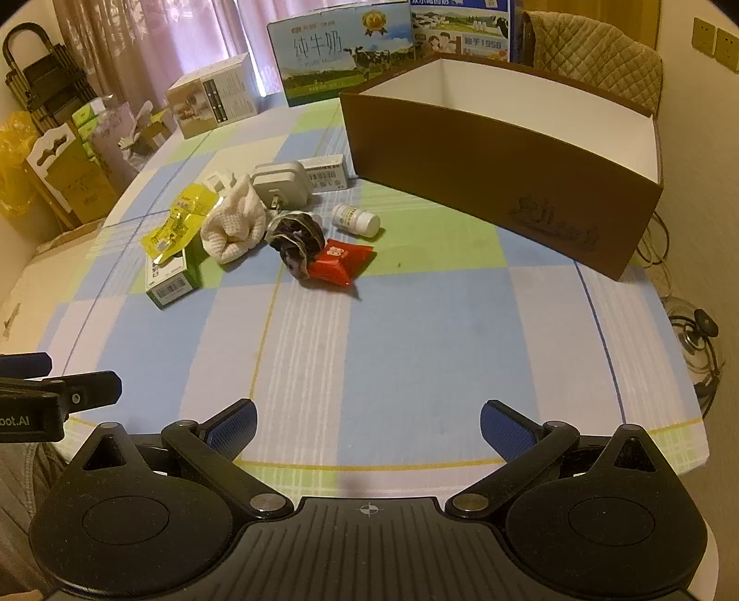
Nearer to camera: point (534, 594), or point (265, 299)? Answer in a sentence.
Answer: Point (534, 594) is in front.
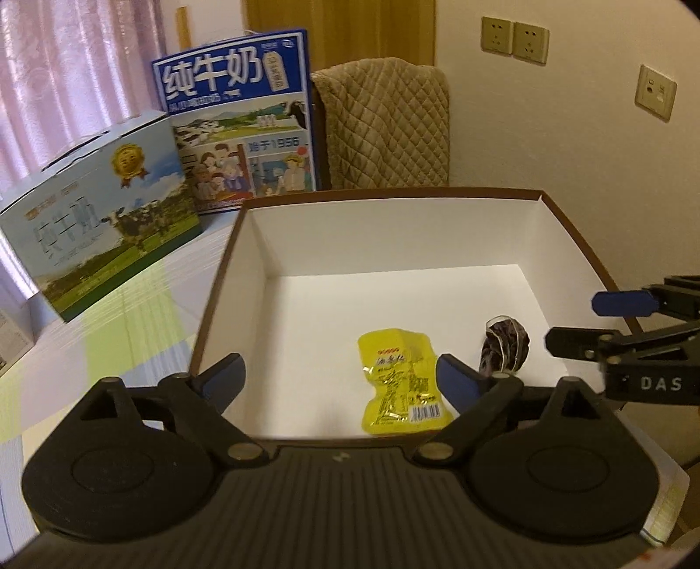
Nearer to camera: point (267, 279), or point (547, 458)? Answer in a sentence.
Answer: Point (547, 458) is in front.
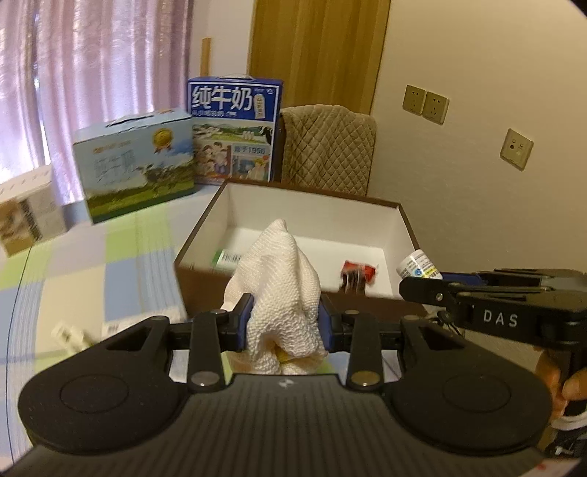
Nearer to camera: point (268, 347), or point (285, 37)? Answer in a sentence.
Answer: Point (268, 347) is in front.
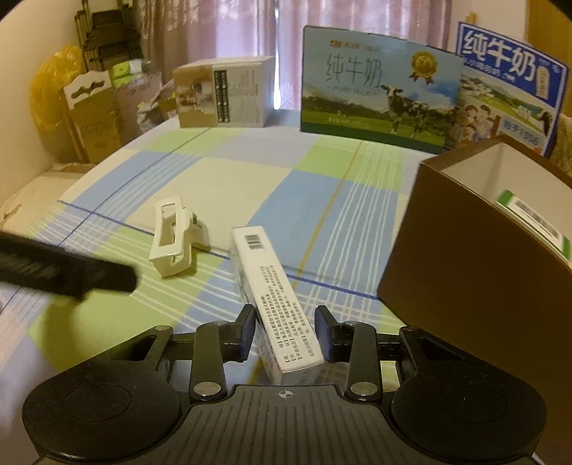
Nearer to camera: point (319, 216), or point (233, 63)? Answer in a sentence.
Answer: Point (319, 216) is in front.
